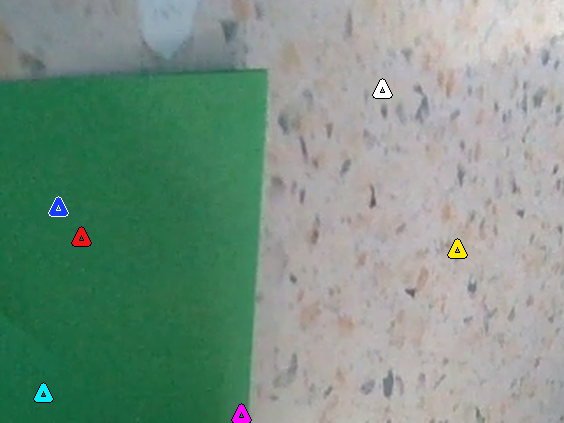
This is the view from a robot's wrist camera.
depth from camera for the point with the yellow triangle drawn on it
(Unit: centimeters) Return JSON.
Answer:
{"value_cm": 12.1}
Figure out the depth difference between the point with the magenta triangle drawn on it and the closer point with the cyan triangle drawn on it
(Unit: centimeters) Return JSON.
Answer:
{"value_cm": 2.3}
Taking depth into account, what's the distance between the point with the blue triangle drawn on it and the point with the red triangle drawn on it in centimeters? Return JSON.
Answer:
{"value_cm": 0.4}
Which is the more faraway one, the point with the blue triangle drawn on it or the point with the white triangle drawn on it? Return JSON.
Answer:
{"value": "point with the white triangle drawn on it"}
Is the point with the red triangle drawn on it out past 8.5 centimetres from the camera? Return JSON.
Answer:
{"value": false}
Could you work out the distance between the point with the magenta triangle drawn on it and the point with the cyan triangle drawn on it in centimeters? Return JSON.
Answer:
{"value_cm": 3.1}
